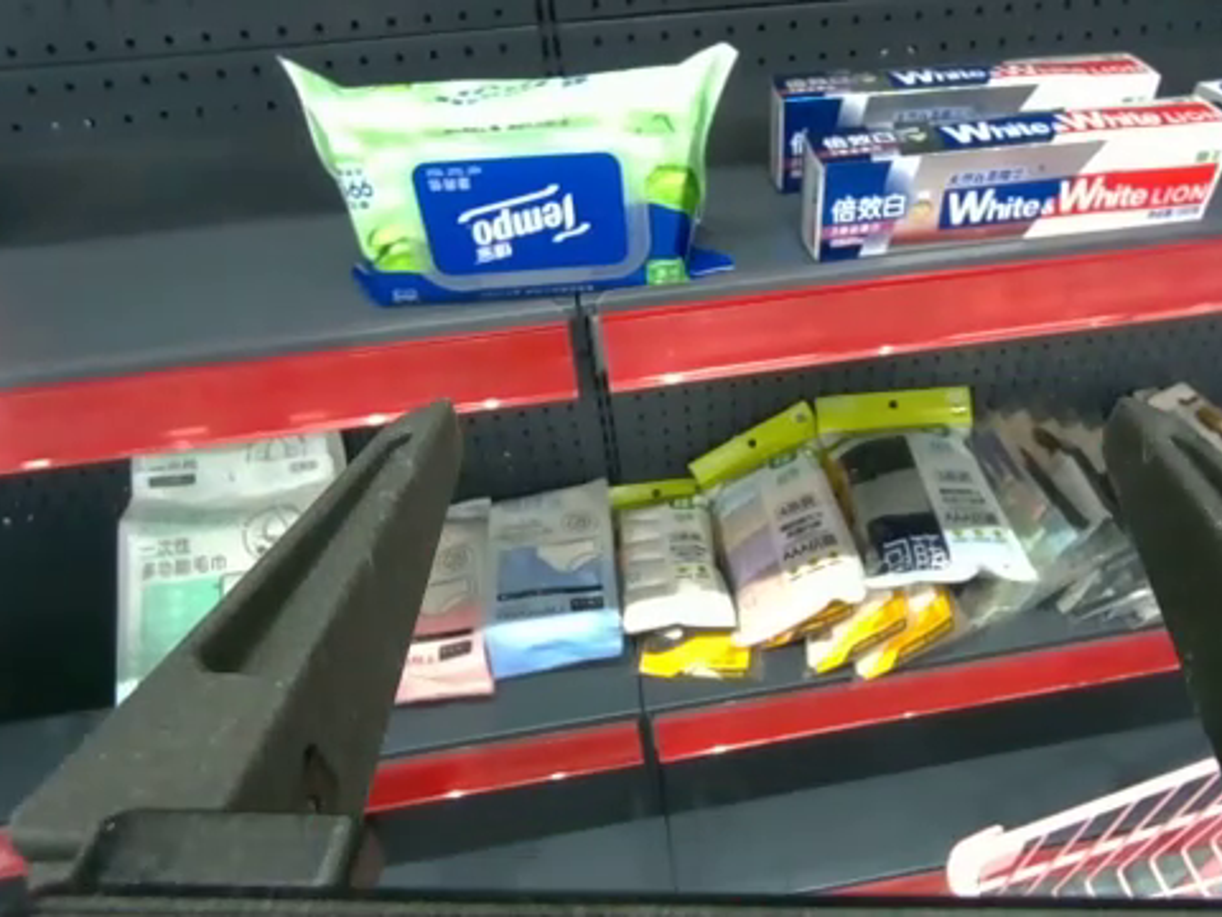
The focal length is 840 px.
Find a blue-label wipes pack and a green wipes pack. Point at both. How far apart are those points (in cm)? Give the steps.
Blue-label wipes pack: pixel (843, 100), depth: about 48.4 cm
Green wipes pack: pixel (520, 182), depth: about 39.3 cm
Offset in the image plane: about 18.4 cm
Depth offset = 48.4 - 39.3 = 9.1 cm
Distance = sqrt(offset in the image plane^2 + depth offset^2) = sqrt(18.4^2 + 9.1^2) = 20.5 cm
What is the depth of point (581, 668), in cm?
75.5
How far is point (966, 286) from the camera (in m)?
0.446
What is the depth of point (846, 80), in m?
0.503
